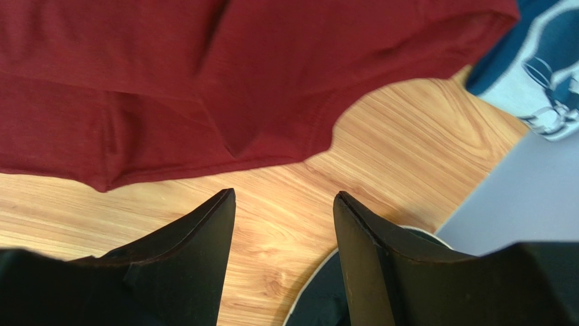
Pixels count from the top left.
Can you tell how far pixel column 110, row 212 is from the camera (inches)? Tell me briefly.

Estimated at 9.5 inches.

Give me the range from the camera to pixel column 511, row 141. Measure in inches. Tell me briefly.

The depth is 13.1 inches.

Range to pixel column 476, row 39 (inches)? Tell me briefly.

It's 9.5 inches away.

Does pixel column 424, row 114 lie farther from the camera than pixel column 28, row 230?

Yep

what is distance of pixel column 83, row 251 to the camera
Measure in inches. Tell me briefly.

Somewhere near 9.9 inches.

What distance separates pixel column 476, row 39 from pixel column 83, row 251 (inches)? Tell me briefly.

It's about 14.9 inches.

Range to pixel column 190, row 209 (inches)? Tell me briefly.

Roughly 10.3 inches from the viewpoint.

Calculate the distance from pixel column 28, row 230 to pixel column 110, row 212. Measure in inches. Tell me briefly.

Roughly 2.4 inches.

